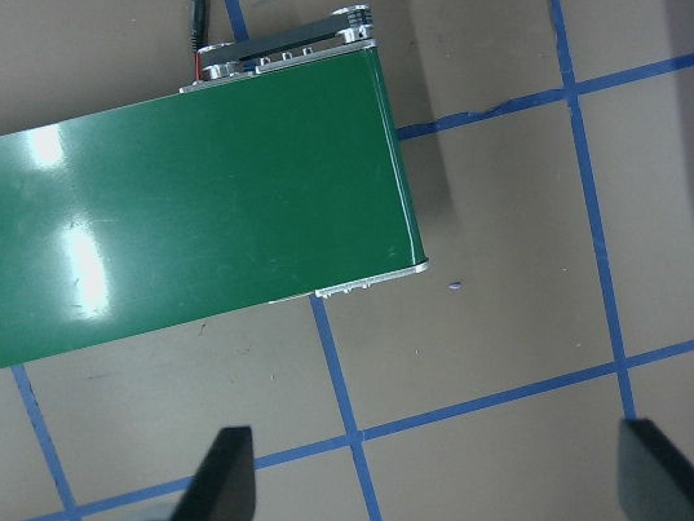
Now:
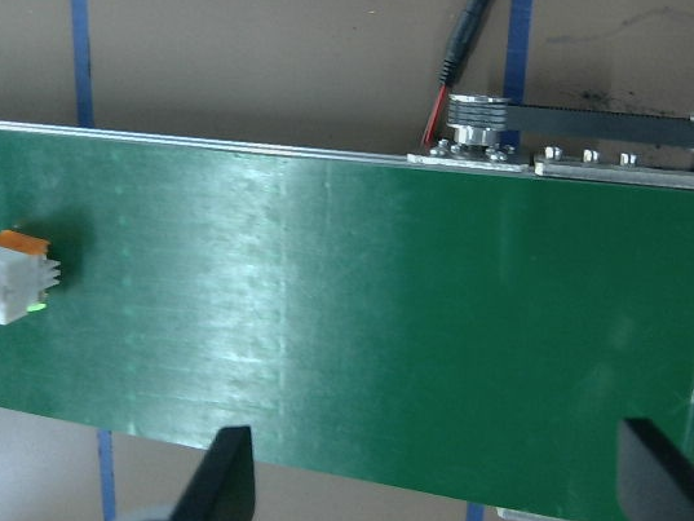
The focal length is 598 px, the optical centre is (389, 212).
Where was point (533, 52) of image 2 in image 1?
[246, 15]
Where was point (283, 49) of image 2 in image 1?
[79, 62]
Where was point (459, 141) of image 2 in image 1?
[214, 77]
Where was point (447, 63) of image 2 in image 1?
[194, 37]
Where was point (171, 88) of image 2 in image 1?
[2, 115]
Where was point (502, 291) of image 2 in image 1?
[265, 151]
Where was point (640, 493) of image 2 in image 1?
on the gripper
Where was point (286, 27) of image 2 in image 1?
[76, 46]
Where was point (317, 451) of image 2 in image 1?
[189, 305]
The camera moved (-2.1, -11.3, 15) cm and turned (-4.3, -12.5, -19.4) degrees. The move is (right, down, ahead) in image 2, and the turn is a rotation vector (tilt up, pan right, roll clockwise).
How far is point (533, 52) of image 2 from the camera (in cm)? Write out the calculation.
In image 1: (246, 15)
Lens distortion: small
Without the rotation = (246, 15) rotated by (4.3, 12.5, 19.4) degrees = (456, -47)
Parallax in y = -47 − 52 = -99 px
Pixels from centre = -47 − 212 = -259 px
Depth = (focal length × move down − pixels from centre × move ahead) ÷ parallax = (598 × (-11.3) − (-259) × 15) ÷ (-99) = (-6757.4 − (-3885)) ÷ (-99) = -2872.4 ÷ (-99) = 29.0 cm
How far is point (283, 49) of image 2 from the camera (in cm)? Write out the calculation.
In image 1: (79, 62)
Lens distortion: small
Without the rotation = (79, 62) rotated by (4.3, 12.5, 19.4) degrees = (291, -43)
Parallax in y = -43 − 49 = -92 px
Pixels from centre = -43 − 212 = -255 px
Depth = (focal length × move down − pixels from centre × move ahead) ÷ parallax = (598 × (-11.3) − (-255) × 15) ÷ (-92) = (-6757.4 − (-3825)) ÷ (-92) = -2932.4 ÷ (-92) = 31.9 cm
